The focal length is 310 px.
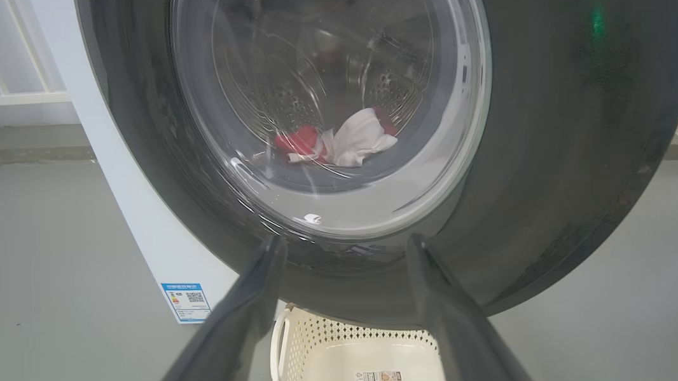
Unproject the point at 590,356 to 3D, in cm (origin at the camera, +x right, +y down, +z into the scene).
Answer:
(46.2, 30.6, 54.1)

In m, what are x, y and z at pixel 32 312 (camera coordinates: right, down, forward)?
(-0.659, 0.263, 0.642)

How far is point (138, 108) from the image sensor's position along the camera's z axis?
341mm

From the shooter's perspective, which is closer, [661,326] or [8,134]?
[661,326]

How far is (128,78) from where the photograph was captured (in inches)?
12.70

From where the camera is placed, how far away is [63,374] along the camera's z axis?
1.756 ft

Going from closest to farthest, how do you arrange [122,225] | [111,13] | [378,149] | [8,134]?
[111,13] < [378,149] < [122,225] < [8,134]

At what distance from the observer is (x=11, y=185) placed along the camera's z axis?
1059 millimetres

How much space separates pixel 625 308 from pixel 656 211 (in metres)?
0.505

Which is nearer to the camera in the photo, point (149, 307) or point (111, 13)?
point (111, 13)

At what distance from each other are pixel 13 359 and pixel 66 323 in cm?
9.8

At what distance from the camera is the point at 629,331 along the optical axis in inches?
22.70

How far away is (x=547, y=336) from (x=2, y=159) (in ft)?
5.859

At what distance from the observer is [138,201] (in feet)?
1.446

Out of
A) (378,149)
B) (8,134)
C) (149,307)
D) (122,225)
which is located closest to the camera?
(378,149)

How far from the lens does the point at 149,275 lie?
0.728 m

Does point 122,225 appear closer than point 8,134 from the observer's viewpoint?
Yes

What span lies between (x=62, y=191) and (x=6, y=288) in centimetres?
42.4

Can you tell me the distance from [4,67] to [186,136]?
1154mm

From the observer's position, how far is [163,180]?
0.384m

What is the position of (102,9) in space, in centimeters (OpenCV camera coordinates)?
(-21.9, -16.8, 28.1)

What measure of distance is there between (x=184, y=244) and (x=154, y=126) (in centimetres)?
20.5

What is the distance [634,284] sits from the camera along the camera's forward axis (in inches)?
26.52
